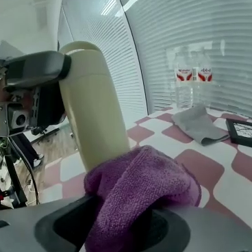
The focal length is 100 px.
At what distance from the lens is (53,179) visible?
18.2cm

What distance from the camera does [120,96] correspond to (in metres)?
0.920

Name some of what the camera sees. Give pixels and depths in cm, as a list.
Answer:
- purple cloth [140, 188]: 6.8 cm

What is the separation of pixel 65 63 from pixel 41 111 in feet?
0.376

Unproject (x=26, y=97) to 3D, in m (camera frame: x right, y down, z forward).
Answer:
(-0.160, -0.055, 0.126)

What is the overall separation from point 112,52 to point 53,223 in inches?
36.75

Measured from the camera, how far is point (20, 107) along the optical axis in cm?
11.4

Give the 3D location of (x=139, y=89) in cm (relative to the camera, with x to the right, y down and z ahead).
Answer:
(9.5, -24.3, 68.5)

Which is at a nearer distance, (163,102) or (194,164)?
(194,164)

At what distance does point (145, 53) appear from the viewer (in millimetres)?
539

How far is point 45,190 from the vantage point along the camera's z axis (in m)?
0.154

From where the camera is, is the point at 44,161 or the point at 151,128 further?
the point at 44,161

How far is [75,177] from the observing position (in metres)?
0.181

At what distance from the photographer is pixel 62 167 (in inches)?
8.58

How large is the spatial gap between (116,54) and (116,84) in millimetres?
242

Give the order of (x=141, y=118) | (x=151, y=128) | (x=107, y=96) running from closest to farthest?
(x=107, y=96), (x=151, y=128), (x=141, y=118)

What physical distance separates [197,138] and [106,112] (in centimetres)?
22.0

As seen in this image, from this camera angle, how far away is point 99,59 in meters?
0.094
